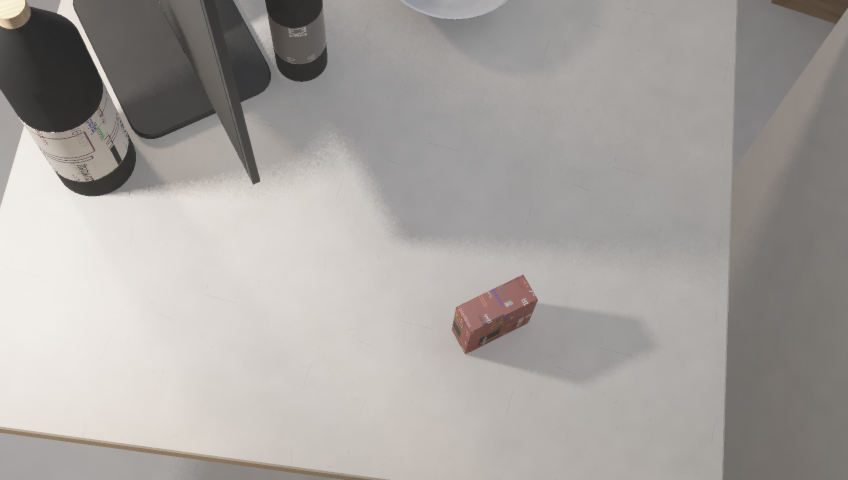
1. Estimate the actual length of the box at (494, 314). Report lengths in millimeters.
95 millimeters
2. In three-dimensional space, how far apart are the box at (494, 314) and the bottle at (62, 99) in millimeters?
458 millimeters
